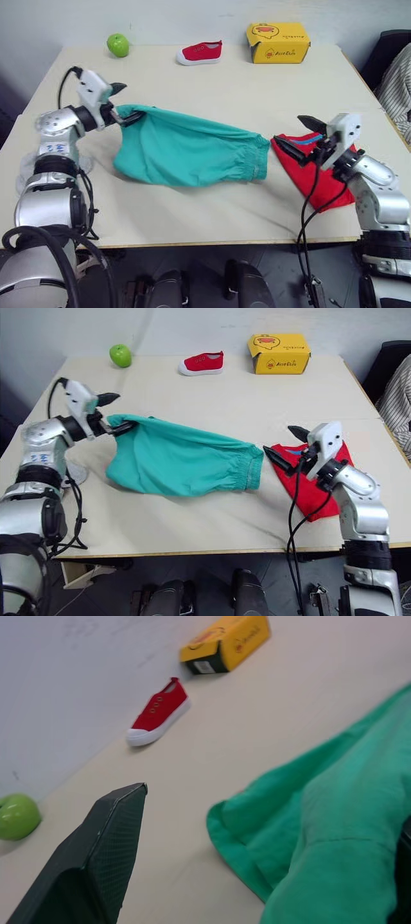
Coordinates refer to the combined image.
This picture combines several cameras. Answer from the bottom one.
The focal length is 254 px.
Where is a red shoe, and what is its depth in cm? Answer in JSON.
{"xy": [158, 713], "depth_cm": 49.8}
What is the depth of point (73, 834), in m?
0.066
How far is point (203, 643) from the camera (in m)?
0.569
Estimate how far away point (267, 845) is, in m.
0.189
